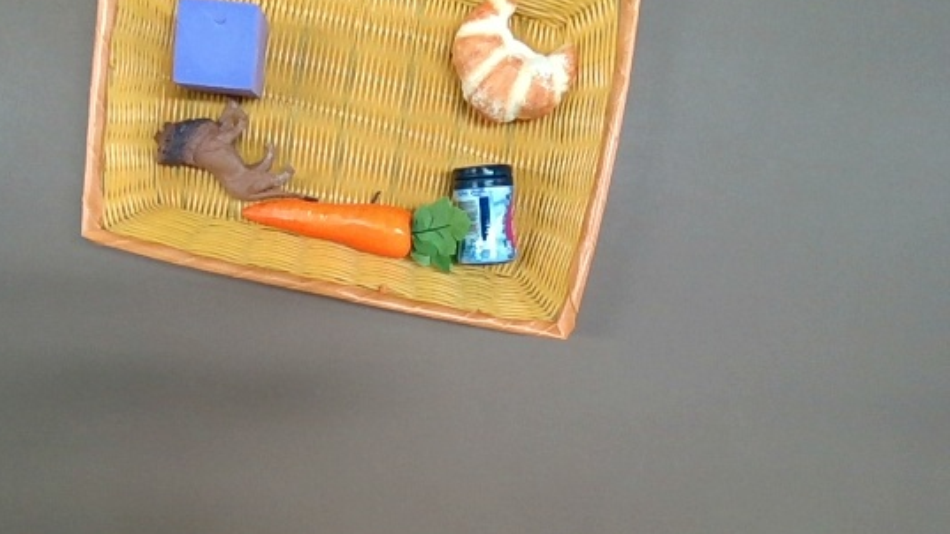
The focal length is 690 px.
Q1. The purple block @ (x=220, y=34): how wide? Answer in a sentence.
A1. The width across the purple block @ (x=220, y=34) works out to 6.5 centimeters.

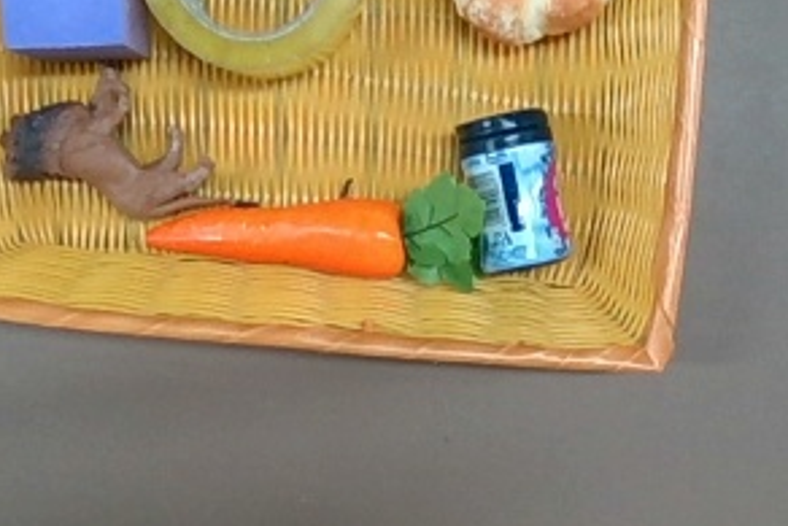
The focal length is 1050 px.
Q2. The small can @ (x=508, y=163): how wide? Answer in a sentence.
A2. The width across the small can @ (x=508, y=163) works out to 3.9 centimeters.

